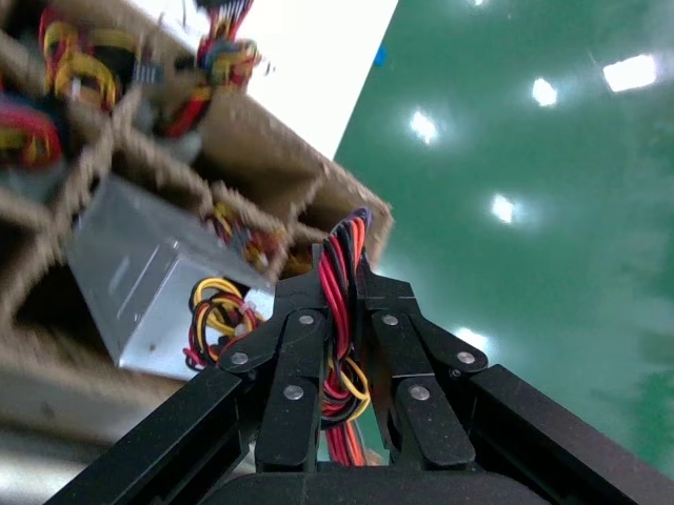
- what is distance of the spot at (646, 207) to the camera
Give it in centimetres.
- 295.8 cm.
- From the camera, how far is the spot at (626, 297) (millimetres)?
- 2814 mm.
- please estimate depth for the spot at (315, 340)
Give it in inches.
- 4.3 in.
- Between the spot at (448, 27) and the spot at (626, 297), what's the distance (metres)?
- 1.959 m.
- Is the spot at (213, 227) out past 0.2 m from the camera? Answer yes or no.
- Yes.
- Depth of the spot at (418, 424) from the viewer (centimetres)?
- 8.2 cm.
